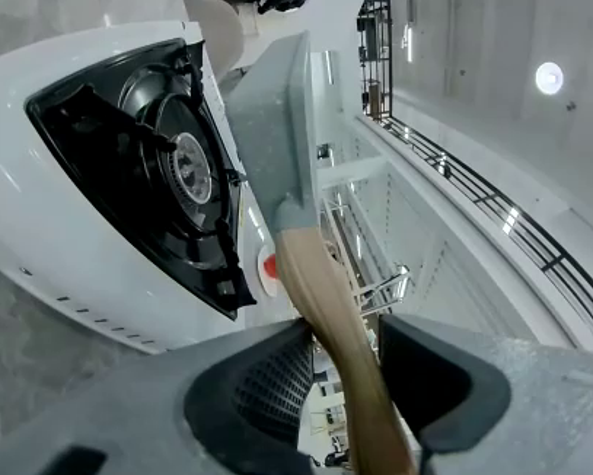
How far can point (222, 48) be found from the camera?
0.621 meters

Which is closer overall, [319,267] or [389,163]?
[319,267]

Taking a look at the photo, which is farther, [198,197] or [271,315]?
[271,315]

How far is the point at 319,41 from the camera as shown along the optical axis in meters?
2.707

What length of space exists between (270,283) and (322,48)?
3.961m

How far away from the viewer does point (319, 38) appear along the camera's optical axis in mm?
2657

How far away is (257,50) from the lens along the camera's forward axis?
8.681 feet

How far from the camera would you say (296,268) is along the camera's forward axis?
10.0cm

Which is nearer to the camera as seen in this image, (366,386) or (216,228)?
(366,386)

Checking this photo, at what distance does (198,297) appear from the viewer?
156mm

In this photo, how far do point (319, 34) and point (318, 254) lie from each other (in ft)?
13.201

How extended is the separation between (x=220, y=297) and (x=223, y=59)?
853 millimetres

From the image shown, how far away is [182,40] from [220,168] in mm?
140

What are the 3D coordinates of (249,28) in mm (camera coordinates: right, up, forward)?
(-810, 2841, 2309)

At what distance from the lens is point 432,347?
63mm

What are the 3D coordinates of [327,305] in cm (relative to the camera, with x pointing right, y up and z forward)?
(1.3, -3.1, 9.8)

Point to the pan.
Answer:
(271, 120)

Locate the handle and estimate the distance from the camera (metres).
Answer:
(331, 322), 0.099 metres

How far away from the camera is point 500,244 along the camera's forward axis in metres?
1.482
